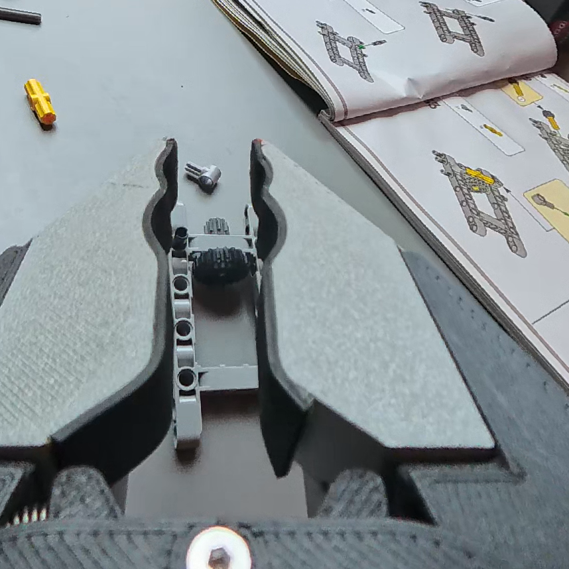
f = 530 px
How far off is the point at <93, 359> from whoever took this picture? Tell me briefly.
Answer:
The point at <93, 359> appears at a camera distance of 2.9 in.
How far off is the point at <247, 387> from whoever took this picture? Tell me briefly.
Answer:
The point at <247, 387> appears at a camera distance of 7.1 in.
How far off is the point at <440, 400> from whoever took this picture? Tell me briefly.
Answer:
The point at <440, 400> appears at a camera distance of 3.0 in.
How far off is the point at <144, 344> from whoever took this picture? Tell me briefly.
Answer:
The point at <144, 344> appears at a camera distance of 3.0 in.
